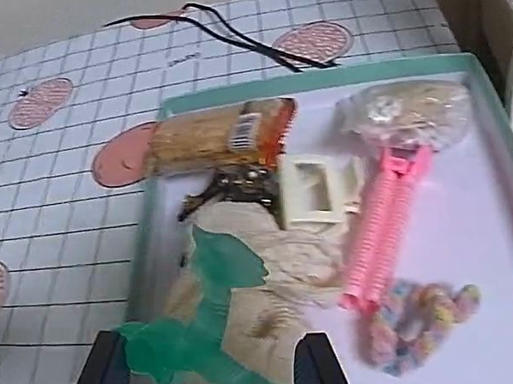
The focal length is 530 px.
Prompt: The pastel scrunchie doesn't move. Which way, right or left, does the snack pack need to travel in the image to reach it?
(A) left
(B) right
Response: B

Prompt: For the pink hair clip to reach the snack pack, which vertical direction in the image does it need to move?
(A) down
(B) up
Response: B

Prompt: For the snack pack, the stationary target, which direction must the tray near [469, 374] be moved horizontally in the image?
(A) left
(B) right
Response: A

